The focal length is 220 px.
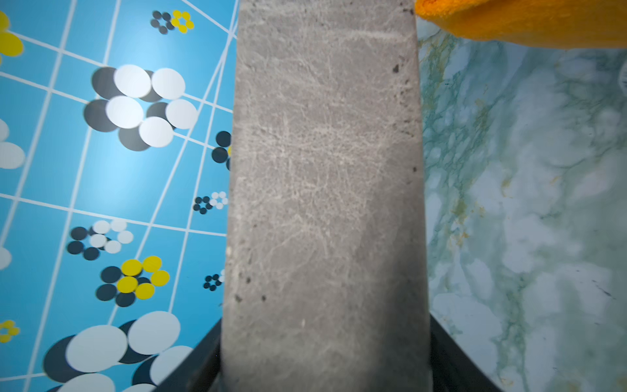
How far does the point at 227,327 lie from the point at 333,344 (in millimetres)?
33

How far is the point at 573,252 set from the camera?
7.53 inches

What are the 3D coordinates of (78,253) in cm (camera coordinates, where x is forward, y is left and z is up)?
(42.0, 46.9, -12.3)

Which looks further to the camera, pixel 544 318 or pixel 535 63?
pixel 535 63

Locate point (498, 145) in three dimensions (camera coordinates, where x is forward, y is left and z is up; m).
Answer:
(0.265, -0.211, 0.045)

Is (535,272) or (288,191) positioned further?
(535,272)

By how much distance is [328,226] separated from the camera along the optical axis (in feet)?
0.226

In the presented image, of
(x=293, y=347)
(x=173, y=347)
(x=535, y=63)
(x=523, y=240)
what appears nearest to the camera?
(x=293, y=347)

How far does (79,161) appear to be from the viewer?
0.406 m

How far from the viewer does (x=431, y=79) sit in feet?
1.275

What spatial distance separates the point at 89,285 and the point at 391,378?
618 mm

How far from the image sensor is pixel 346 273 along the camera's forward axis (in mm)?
69

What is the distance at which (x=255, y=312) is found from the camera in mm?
67

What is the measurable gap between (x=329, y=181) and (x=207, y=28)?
56.6 centimetres

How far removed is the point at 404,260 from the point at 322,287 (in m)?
0.027

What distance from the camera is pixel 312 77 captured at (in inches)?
2.90

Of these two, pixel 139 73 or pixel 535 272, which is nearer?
pixel 535 272

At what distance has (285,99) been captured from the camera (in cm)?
7.2

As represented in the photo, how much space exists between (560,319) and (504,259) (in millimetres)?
58

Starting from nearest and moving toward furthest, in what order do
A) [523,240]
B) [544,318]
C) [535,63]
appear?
[544,318], [523,240], [535,63]

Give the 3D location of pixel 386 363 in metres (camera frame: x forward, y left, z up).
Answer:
(0.068, -0.020, -0.052)

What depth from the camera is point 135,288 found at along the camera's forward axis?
1.516 feet

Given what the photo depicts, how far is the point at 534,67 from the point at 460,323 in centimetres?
29.0
